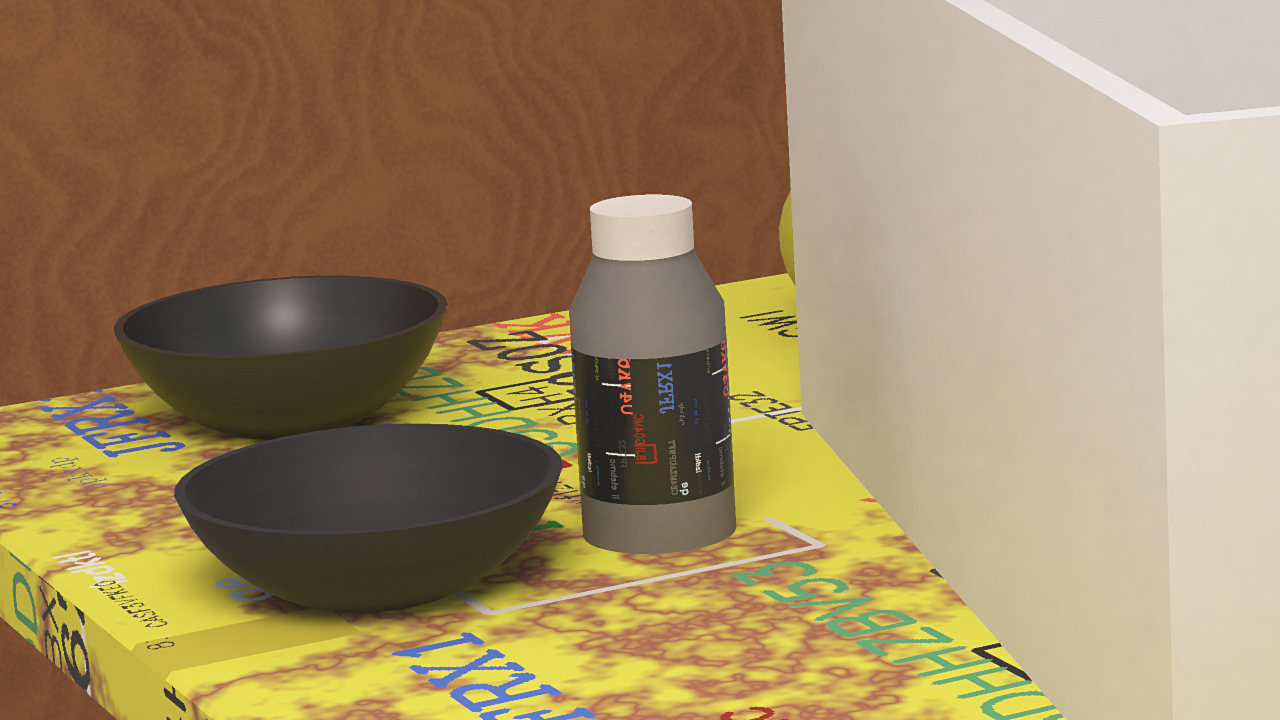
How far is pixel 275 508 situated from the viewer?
115.7cm

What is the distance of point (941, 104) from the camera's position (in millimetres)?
1055

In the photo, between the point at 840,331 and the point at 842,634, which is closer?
the point at 842,634

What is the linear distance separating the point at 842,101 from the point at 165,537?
0.804 ft

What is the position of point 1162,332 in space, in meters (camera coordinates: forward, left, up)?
(0.873, -0.117, 0.006)

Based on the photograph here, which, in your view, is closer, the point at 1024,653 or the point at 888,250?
the point at 1024,653

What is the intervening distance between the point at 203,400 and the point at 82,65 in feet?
1.140

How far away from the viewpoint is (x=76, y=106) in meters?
1.584

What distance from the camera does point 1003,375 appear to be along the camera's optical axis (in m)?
1.018

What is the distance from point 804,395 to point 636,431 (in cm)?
15.2

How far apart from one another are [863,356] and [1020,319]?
0.625 ft

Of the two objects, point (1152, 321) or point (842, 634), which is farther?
point (842, 634)

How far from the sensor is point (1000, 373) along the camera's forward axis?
1021 millimetres

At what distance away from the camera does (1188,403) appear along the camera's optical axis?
34.55 inches

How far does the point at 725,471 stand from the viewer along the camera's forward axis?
1152 mm

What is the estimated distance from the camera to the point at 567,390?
1.332m

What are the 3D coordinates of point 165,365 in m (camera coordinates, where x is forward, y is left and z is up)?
(1.269, 0.154, -0.002)

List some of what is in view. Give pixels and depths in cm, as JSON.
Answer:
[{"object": "bowl", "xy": [371, 497], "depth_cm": 116.9}]
